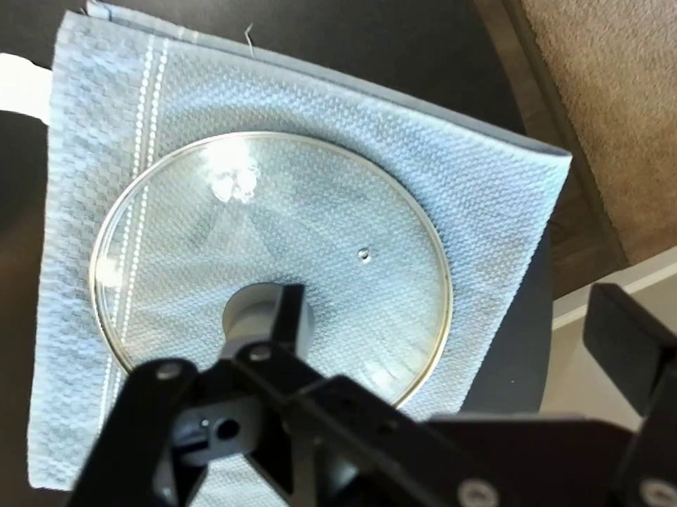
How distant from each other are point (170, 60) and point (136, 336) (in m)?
0.214

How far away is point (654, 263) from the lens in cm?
129.9

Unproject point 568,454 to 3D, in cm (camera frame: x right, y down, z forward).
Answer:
(3.9, 3.4, 8.7)

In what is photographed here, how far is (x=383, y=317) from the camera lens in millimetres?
399

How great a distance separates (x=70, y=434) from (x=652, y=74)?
4.066 ft

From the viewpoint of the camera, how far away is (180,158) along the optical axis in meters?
0.363

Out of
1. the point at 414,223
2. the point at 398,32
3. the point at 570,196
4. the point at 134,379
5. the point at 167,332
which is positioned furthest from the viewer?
the point at 570,196

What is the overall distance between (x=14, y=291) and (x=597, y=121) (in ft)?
3.794

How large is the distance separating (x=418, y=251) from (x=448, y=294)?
41mm

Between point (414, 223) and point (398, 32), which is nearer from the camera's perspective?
point (398, 32)

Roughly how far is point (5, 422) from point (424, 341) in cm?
37.3

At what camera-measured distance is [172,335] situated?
0.417 m

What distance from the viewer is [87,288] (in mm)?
402

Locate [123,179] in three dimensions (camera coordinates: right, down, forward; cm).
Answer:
(-15.1, -5.2, 36.9)

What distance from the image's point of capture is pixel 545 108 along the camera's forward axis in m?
1.134

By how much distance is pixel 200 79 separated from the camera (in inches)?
13.42

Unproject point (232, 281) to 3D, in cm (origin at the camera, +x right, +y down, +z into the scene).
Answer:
(-8.1, 2.1, 39.6)

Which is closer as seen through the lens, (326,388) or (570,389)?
(326,388)

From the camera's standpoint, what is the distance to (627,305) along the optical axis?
13.9cm

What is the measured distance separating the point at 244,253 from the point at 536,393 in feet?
0.896

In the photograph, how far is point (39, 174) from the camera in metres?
0.372

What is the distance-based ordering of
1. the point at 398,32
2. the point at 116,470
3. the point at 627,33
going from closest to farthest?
the point at 116,470 < the point at 398,32 < the point at 627,33

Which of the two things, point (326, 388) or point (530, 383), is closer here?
point (326, 388)
